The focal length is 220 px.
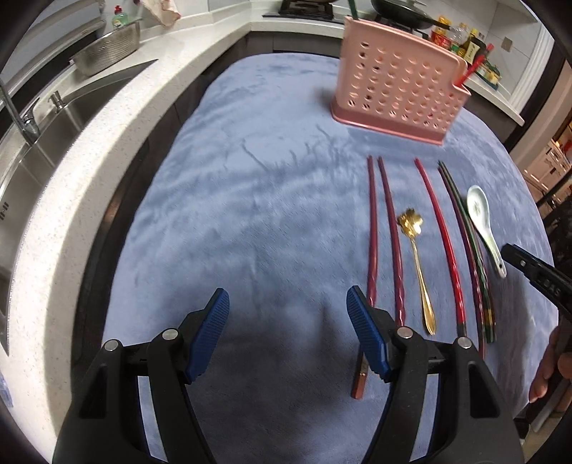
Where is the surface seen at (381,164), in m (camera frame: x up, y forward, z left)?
(0.077, 0.226, -0.108)

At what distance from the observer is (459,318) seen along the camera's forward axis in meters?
0.148

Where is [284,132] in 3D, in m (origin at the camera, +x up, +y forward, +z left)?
(0.117, 0.242, 0.002)

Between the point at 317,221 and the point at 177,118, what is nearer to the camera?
the point at 317,221

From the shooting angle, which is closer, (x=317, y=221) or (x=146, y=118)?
(x=317, y=221)

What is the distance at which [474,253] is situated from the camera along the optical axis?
0.177 metres

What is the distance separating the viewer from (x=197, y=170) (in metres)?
0.214

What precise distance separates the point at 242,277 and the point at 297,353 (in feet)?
0.232

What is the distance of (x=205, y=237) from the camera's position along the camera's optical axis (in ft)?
0.576

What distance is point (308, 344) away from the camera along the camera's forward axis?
0.144 metres

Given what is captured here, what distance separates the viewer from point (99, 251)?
170 mm

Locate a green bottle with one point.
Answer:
(120, 20)

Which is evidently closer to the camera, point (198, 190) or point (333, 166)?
point (198, 190)

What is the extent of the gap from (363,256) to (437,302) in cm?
8.8

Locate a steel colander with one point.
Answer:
(107, 47)

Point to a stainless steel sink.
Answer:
[43, 142]

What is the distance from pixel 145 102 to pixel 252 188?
19.7cm

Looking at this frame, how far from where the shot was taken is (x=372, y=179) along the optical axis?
215 mm

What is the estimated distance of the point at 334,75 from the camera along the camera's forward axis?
34.8cm

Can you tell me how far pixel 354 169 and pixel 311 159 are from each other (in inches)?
1.82
